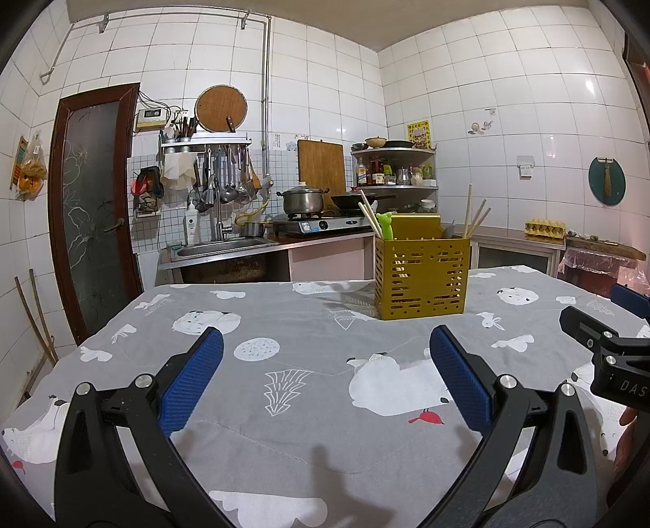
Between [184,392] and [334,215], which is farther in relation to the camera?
[334,215]

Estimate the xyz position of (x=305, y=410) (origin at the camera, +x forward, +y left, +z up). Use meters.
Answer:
(0.204, 0.018, -0.142)

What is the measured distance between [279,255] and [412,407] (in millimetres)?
1094

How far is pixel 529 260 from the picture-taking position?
1.03 meters

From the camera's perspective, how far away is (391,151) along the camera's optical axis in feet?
6.27

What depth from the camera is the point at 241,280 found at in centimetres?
115.6

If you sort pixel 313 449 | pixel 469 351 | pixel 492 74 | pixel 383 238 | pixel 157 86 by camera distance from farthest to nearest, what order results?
pixel 492 74, pixel 157 86, pixel 383 238, pixel 469 351, pixel 313 449

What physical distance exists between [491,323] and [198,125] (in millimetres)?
1736

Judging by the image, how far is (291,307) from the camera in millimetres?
440

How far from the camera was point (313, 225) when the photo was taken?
4.352ft

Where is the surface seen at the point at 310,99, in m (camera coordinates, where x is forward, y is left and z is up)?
(1.745, 0.117, 1.294)

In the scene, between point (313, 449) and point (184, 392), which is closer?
point (184, 392)

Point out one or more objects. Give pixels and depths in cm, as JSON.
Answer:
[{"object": "grey printed tablecloth", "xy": [309, 439], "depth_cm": 16.8}]

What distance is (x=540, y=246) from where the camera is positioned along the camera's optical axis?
36.89 inches

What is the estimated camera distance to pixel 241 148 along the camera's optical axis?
1.46 meters

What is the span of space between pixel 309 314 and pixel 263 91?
1764 millimetres

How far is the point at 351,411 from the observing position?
0.20 m

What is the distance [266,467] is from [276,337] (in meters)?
0.21
